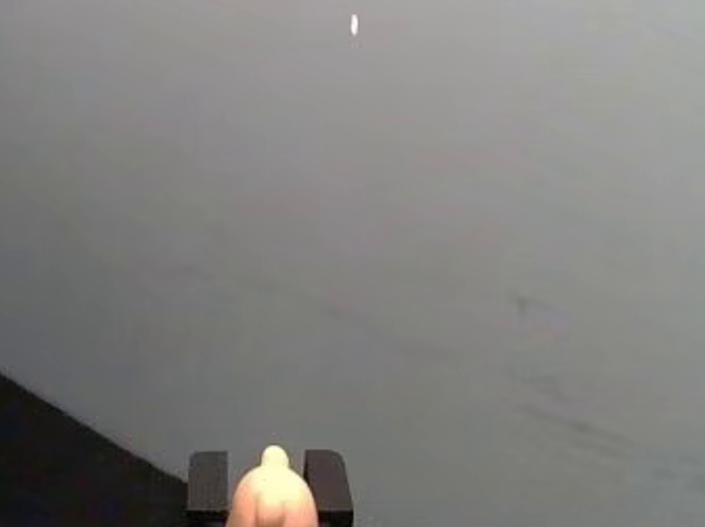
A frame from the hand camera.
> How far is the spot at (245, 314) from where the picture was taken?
About 585 millimetres
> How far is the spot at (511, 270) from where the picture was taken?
About 467 millimetres
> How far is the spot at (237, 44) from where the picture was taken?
About 549 millimetres
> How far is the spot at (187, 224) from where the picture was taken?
About 604 millimetres
